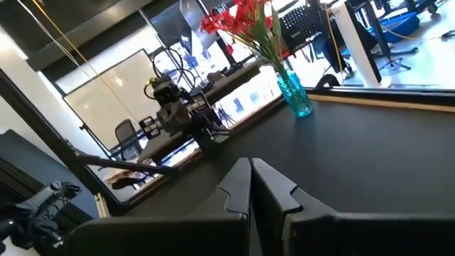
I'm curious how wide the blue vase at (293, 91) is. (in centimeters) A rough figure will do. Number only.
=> 6
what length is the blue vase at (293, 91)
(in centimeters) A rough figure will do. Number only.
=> 12
